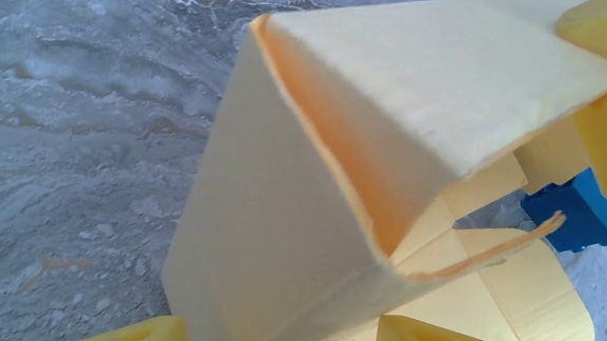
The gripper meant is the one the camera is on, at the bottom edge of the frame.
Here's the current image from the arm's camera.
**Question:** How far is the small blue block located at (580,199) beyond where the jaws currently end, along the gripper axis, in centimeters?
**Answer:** around 12.9 centimeters

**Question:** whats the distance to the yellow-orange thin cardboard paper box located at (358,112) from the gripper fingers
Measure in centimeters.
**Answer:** around 6.0 centimeters

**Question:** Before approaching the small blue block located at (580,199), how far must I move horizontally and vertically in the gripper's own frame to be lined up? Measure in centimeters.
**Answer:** right by 16.2 centimeters and down by 3.1 centimeters

